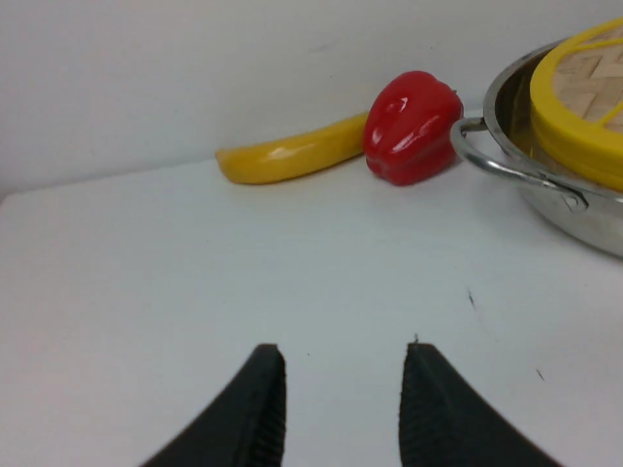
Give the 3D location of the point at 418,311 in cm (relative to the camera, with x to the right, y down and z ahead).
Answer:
(6.8, 5.0, 36.9)

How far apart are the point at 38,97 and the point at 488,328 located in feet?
1.405

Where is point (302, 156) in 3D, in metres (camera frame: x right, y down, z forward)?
(-0.008, -0.066, 0.506)

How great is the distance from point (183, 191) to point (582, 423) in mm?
384

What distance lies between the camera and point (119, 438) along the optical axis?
325mm

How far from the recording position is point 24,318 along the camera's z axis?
425 mm

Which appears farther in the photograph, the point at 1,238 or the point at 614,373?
the point at 1,238

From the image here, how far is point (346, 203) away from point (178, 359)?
0.627ft

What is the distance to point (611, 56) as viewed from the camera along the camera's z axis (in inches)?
16.06

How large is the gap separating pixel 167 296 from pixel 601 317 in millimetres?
285

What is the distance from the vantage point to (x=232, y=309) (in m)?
0.401

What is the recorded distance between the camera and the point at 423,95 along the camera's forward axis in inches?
18.48

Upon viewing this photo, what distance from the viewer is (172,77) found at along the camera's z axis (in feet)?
1.728

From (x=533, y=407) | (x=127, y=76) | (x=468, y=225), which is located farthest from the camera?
(x=127, y=76)

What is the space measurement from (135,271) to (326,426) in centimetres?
21.4

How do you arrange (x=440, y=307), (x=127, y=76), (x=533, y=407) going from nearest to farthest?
1. (x=533, y=407)
2. (x=440, y=307)
3. (x=127, y=76)

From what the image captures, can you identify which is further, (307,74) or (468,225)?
(307,74)

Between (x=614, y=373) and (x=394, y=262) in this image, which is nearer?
(x=614, y=373)

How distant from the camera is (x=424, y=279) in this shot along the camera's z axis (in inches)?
15.45

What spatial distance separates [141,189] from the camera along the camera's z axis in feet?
1.831

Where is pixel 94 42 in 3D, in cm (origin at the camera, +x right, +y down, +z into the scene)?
(-18.1, -16.0, 50.2)

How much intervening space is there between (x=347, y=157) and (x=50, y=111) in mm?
269

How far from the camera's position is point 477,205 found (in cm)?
45.2
